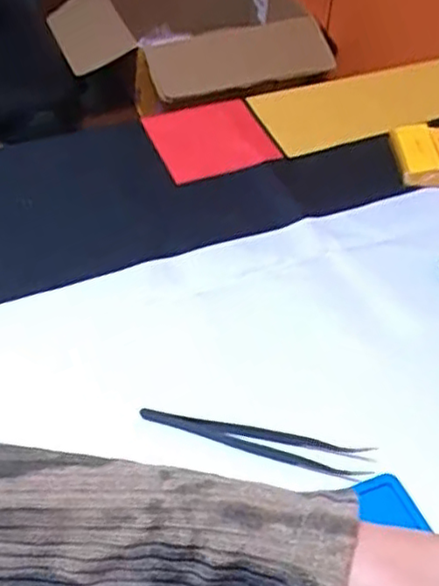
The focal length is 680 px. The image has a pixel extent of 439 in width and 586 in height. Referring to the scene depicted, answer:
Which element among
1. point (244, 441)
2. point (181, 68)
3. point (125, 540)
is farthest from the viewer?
point (181, 68)

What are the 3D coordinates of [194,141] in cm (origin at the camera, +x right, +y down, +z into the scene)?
(-1.9, -11.1, 51.4)

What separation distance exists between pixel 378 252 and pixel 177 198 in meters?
0.14

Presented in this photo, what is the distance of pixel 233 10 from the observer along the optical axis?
3.911 ft

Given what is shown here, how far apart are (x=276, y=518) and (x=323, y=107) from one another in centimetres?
42.7

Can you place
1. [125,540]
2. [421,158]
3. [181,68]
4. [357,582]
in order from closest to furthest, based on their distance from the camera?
[357,582] → [125,540] → [421,158] → [181,68]

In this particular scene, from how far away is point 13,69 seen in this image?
107.6cm

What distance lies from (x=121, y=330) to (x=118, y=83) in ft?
2.51

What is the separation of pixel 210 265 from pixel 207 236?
0.079 ft

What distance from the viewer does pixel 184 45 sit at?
102.4 centimetres

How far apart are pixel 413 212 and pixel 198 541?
1.014 feet

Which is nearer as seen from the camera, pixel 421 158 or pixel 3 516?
pixel 3 516

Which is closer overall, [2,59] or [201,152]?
[201,152]

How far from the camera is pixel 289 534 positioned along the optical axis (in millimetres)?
221

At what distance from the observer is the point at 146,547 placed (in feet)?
0.79

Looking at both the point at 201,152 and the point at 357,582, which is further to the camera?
the point at 201,152

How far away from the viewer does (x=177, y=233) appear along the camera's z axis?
1.457 feet

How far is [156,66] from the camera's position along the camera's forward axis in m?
1.02

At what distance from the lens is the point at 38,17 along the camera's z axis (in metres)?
1.07

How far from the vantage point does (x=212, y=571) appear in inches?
9.21

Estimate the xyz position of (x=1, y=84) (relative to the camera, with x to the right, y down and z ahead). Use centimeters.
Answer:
(-32.8, -31.0, 104.0)

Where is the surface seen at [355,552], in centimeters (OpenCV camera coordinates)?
(4.4, 8.4, 21.6)

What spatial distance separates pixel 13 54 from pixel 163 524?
991 mm
